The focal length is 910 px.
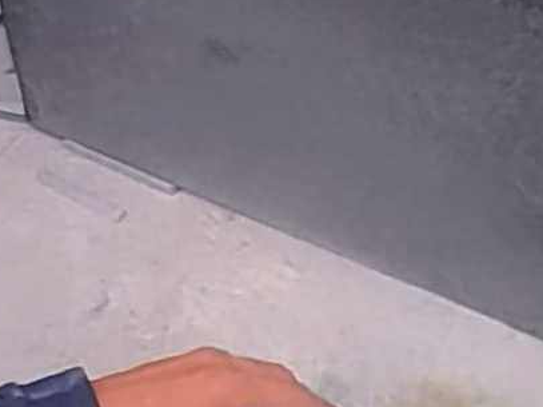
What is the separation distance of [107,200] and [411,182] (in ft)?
1.172

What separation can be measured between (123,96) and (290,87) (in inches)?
8.74

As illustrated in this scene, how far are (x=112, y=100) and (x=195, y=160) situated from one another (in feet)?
0.366

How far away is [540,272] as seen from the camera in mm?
865

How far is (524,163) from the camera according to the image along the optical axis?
2.573 ft

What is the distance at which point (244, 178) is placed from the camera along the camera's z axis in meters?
0.981

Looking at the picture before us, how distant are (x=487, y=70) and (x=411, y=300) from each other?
0.304 metres

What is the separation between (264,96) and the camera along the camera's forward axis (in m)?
0.888

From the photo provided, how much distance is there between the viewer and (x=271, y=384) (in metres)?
0.531

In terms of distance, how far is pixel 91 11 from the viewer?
0.931 meters

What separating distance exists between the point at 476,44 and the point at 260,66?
8.70 inches

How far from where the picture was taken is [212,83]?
912 mm

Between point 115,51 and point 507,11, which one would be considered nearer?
point 507,11

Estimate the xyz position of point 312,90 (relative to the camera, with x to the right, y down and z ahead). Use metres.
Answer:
(0.039, -0.105, 0.846)

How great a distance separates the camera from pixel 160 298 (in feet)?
3.131

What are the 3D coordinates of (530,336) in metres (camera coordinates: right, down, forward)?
(0.270, 0.139, 0.927)

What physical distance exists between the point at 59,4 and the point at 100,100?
11.5cm

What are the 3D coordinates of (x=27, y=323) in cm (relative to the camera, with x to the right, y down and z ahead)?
(-25.1, 12.4, 93.6)

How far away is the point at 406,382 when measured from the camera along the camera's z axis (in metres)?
0.888
